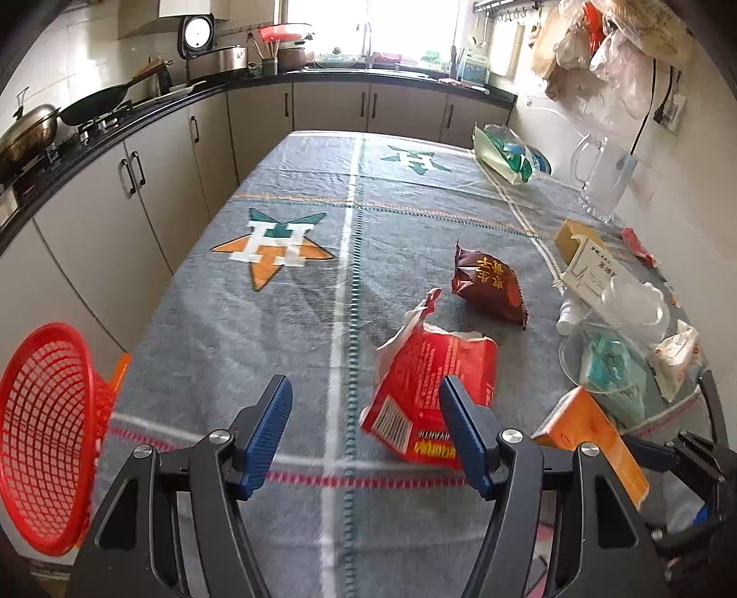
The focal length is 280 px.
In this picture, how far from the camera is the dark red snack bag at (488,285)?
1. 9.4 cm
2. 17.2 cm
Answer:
2. 17.2 cm
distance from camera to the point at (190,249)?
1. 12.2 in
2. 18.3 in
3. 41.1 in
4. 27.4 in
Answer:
3. 41.1 in
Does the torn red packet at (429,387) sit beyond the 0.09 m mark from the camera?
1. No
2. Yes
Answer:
2. Yes
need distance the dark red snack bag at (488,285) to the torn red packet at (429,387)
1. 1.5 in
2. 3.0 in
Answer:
2. 3.0 in
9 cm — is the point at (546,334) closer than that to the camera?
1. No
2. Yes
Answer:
1. No
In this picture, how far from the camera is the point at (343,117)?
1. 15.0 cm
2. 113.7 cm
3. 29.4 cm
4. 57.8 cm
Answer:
2. 113.7 cm
